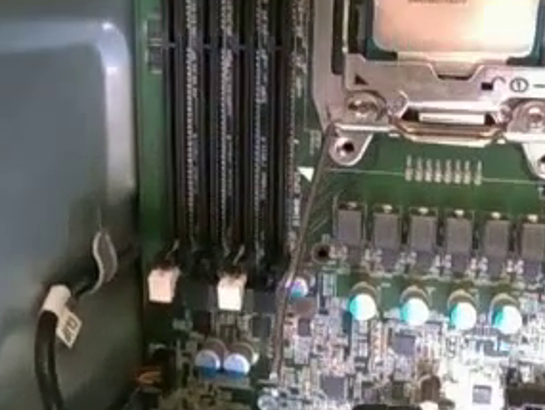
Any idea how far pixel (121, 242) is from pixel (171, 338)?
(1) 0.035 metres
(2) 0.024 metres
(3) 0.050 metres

1

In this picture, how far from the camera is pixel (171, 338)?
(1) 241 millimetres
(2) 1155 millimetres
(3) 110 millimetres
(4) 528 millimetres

1

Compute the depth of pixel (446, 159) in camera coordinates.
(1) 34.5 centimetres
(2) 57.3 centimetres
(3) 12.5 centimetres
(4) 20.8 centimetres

4

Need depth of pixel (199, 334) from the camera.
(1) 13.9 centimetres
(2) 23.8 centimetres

2

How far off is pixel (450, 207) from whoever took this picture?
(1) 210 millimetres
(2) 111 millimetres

1

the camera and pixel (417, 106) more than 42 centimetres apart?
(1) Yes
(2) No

2

